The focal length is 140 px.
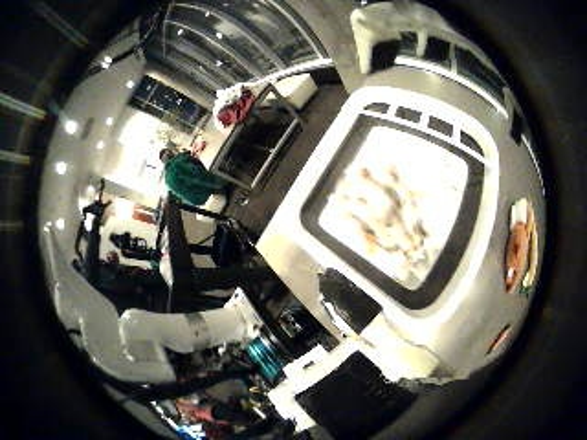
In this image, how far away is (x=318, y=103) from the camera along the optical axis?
57.90 inches

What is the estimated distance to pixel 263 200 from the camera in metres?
1.493

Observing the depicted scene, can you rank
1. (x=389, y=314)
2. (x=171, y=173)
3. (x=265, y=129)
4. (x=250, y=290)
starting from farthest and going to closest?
(x=265, y=129) > (x=171, y=173) > (x=250, y=290) > (x=389, y=314)

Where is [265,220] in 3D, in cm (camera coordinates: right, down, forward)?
(-27.1, 4.1, 139.5)

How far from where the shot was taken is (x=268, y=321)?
31.3cm

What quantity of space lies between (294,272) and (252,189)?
3.992ft

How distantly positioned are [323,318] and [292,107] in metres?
2.040

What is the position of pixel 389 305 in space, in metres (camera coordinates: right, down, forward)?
(0.127, 0.114, 0.133)

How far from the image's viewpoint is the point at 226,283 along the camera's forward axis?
530 millimetres

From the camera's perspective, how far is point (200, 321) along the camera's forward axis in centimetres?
23.8

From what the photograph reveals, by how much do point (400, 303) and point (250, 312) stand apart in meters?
0.358

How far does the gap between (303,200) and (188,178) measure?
1.854m

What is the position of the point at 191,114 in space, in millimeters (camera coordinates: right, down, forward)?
(-3712, -3818, 3575)

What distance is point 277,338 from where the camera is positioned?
27.5cm

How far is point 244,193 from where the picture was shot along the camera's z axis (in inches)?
68.44

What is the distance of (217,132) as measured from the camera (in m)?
1.279

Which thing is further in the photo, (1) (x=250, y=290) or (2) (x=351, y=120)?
(1) (x=250, y=290)

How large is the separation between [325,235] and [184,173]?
6.365 feet

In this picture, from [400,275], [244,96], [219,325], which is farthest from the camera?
[244,96]

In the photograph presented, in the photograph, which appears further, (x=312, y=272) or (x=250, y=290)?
(x=250, y=290)

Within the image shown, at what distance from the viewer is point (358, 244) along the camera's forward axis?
0.265 meters

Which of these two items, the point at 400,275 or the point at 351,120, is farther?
the point at 351,120

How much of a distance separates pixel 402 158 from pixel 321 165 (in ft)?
0.627
